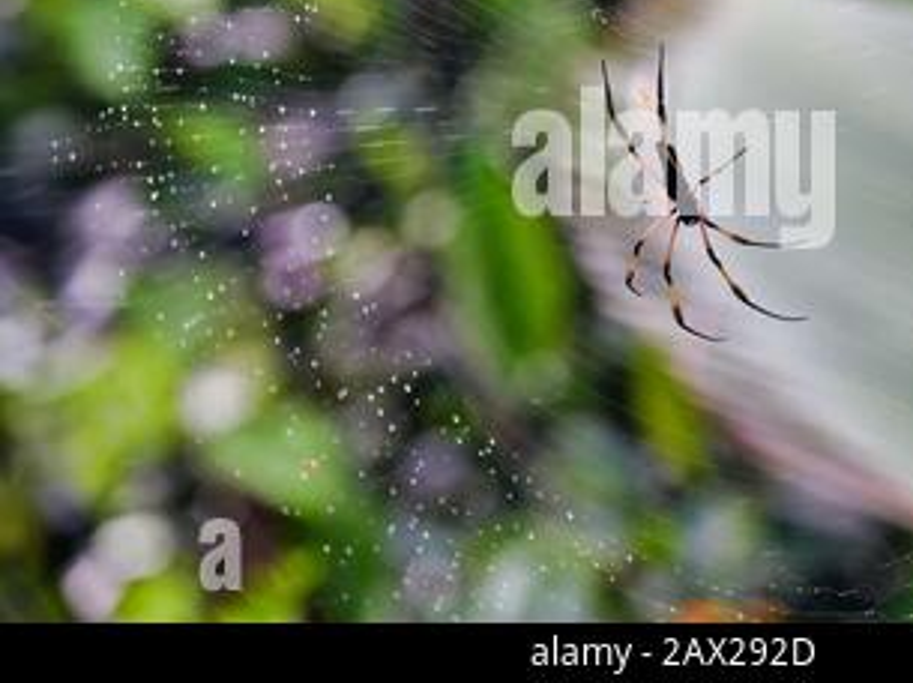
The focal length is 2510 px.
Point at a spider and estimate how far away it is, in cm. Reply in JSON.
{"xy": [681, 211], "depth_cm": 85.3}
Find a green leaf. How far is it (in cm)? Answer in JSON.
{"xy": [510, 280], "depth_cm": 85.4}
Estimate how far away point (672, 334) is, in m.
0.86
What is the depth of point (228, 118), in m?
0.86
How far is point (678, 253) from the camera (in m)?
0.85
